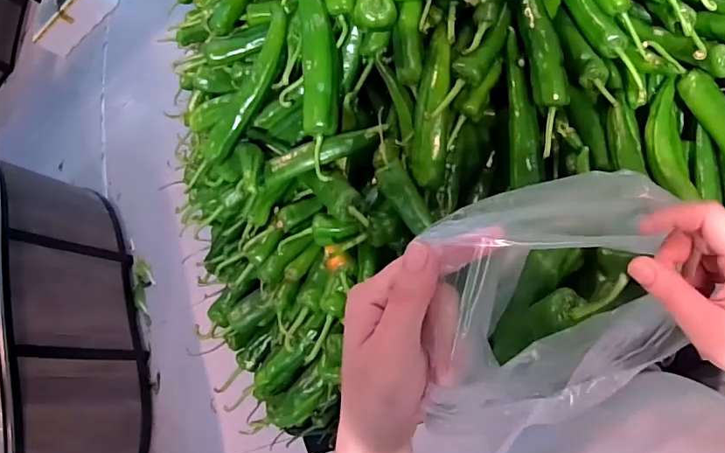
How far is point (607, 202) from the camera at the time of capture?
0.320 metres

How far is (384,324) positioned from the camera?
27.8 cm

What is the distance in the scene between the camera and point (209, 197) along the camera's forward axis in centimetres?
65.8

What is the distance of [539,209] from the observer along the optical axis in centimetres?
30.2

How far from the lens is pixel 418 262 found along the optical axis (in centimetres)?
27.9
